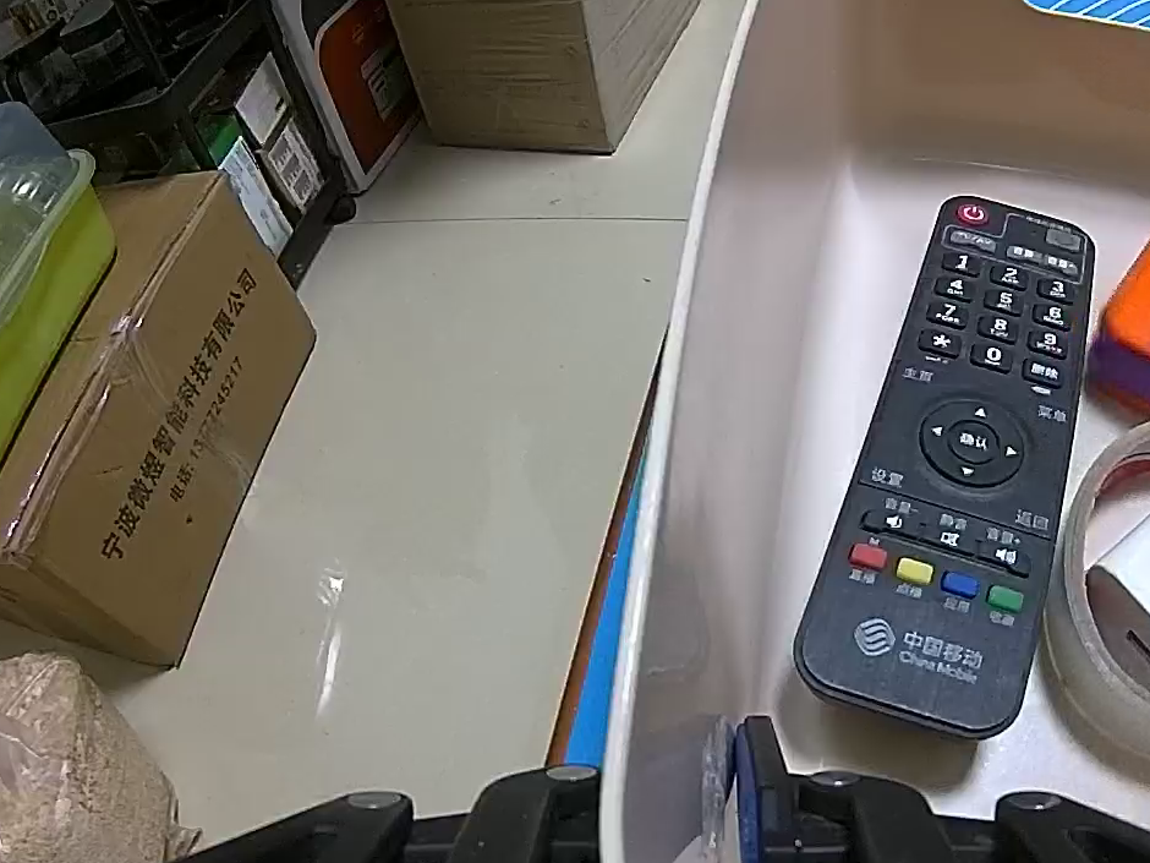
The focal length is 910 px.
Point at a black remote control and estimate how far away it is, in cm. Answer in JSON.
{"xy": [920, 623], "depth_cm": 18.6}
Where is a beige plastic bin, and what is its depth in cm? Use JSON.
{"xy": [886, 82], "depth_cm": 26.6}
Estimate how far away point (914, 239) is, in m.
0.273
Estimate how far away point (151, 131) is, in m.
0.672
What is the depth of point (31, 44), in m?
0.627
